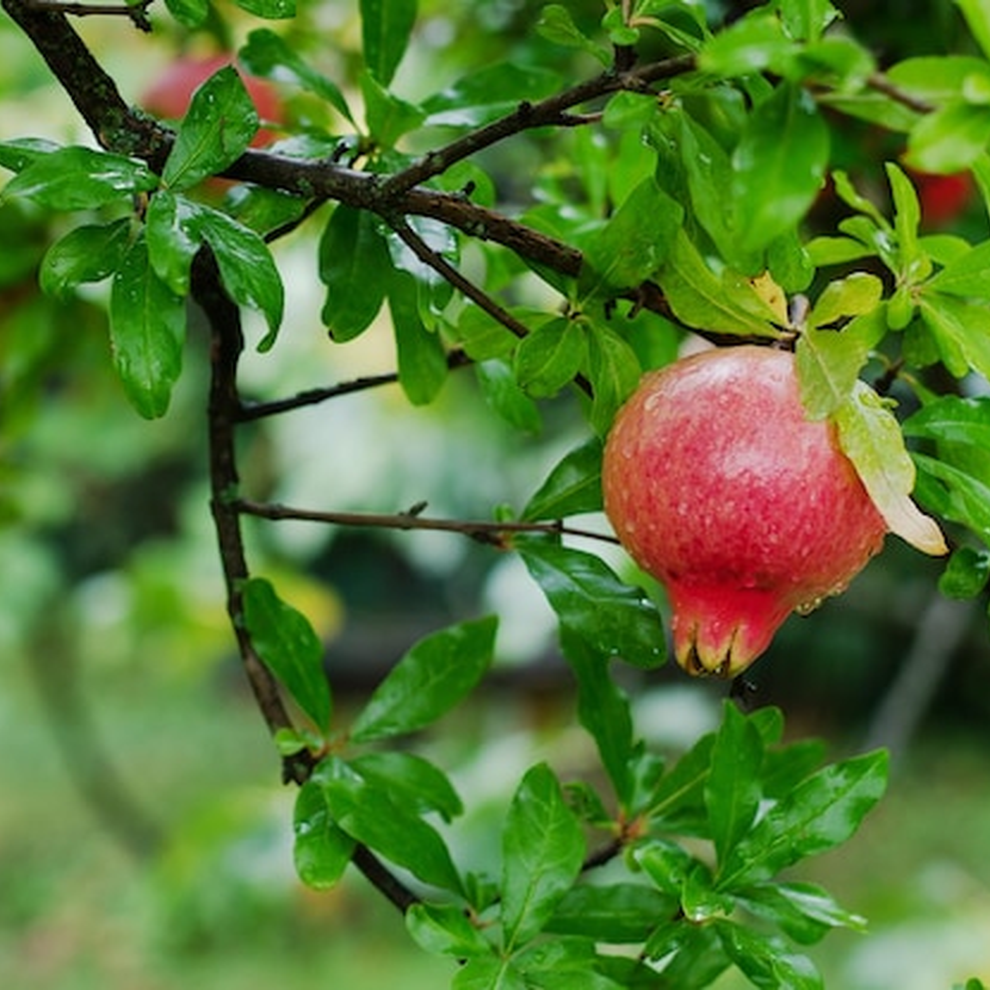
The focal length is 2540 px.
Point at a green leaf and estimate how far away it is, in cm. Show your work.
Pixel: (537, 855)
Edges: (523, 943), (549, 769)
Apparent span = sqrt((549 - 523)**2 + (943 - 769)**2) = 176 px
True span ~ 5.1 cm
Distance = focal length * true span / apparent span = 2540 * 5.1 / 176 = 73.6 cm
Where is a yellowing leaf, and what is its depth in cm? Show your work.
Pixel: (886, 466)
Edges: (855, 382), (926, 552)
Apparent span = sqrt((926 - 855)**2 + (552 - 382)**2) = 184 px
True span ~ 4.8 cm
Distance = focal length * true span / apparent span = 2540 * 4.8 / 184 = 66.3 cm
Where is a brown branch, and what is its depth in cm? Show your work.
Pixel: (409, 523)
Edges: (232, 504), (614, 537)
Apparent span = sqrt((614 - 232)**2 + (537 - 504)**2) = 383 px
True span ~ 11.8 cm
Distance = focal length * true span / apparent span = 2540 * 11.8 / 383 = 78.3 cm
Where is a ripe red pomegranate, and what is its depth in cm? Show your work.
Pixel: (733, 502)
Edges: (700, 354), (769, 642)
Apparent span = sqrt((769 - 700)**2 + (642 - 354)**2) = 296 px
True span ~ 7.9 cm
Distance = focal length * true span / apparent span = 2540 * 7.9 / 296 = 67.8 cm
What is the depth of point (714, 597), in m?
0.686
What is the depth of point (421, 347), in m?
0.767
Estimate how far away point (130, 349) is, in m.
0.679
